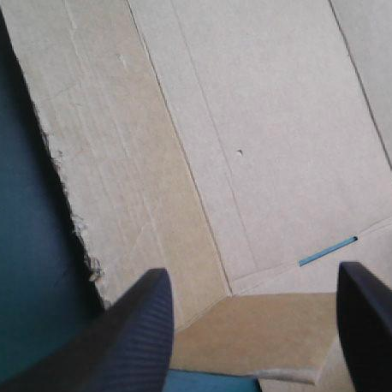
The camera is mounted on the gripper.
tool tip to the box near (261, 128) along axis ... 21.6 centimetres
